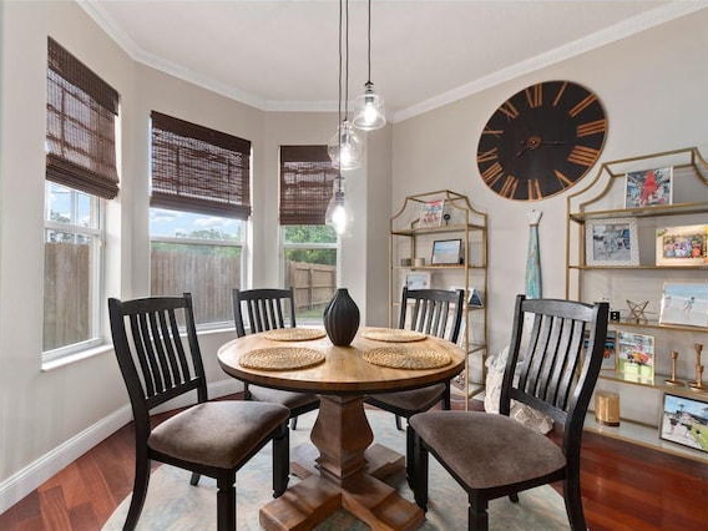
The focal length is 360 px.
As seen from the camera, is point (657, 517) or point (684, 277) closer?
point (657, 517)

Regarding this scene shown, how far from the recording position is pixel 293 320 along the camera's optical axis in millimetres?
2621

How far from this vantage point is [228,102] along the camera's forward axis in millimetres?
3228

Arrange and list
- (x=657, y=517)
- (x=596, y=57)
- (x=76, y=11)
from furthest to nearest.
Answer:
1. (x=596, y=57)
2. (x=76, y=11)
3. (x=657, y=517)

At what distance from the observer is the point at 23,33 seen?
1737mm

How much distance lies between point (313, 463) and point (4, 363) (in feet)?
5.21

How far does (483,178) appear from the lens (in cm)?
316

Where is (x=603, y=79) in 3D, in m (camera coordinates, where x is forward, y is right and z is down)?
(2.57, 1.76, -1.31)

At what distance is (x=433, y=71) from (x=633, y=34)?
1331mm

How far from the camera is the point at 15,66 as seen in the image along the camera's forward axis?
66.7 inches

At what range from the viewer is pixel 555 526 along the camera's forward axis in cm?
163

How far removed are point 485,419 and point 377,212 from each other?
8.04ft

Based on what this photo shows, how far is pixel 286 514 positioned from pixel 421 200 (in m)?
2.86

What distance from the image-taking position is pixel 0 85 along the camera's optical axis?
163 cm

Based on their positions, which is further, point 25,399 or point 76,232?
point 76,232

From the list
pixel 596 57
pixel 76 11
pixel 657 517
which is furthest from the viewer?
pixel 596 57

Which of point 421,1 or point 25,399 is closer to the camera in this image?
point 25,399

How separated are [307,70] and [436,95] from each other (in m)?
1.25

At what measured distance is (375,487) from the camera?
5.49ft

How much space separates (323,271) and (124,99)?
2131 mm

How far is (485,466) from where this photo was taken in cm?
121

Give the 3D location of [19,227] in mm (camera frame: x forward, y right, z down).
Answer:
(1747, -1667, -189)

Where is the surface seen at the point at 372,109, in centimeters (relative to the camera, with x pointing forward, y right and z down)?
(183, 9, -80)
